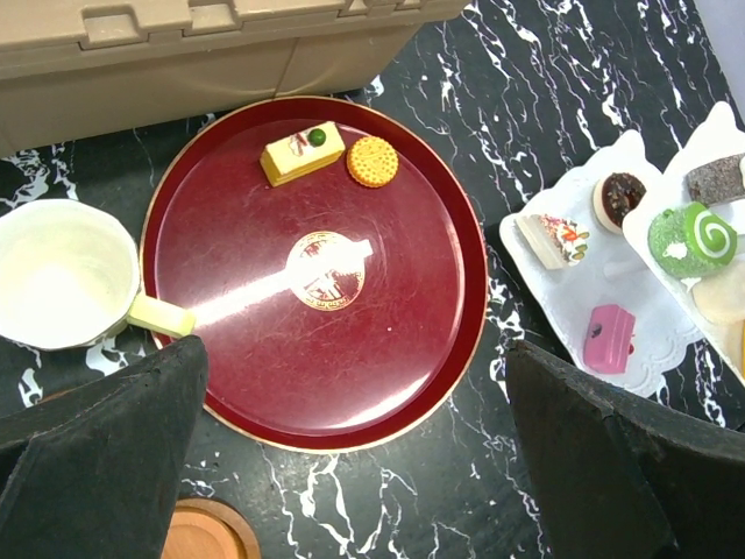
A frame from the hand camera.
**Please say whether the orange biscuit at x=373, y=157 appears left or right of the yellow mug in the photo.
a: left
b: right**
b: right

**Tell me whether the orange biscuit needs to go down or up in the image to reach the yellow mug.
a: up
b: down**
b: down

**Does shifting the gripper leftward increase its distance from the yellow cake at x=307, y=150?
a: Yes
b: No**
b: No

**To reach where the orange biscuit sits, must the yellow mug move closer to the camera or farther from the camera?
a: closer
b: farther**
b: farther

